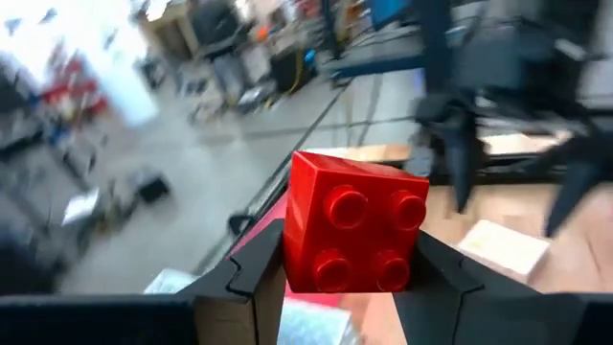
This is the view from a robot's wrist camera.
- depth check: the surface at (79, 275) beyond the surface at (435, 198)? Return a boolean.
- true
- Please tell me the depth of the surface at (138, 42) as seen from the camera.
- 4.41m
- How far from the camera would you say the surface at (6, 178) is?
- 3.31m
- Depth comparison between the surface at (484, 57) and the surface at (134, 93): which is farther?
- the surface at (134, 93)
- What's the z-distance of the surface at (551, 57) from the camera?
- 0.20m
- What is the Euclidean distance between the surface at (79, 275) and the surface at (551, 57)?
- 3.23m
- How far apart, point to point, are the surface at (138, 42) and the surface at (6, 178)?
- 2.37m
